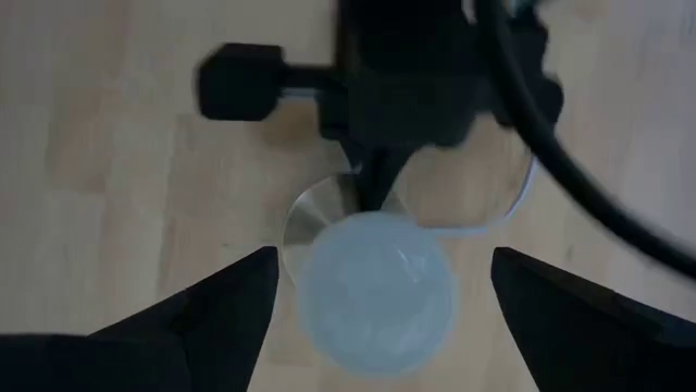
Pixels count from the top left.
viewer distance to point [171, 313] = 0.065 m
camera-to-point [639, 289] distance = 0.288 m
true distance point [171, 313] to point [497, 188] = 0.258 m
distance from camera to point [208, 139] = 0.256 m
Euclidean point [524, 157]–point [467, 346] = 0.156 m
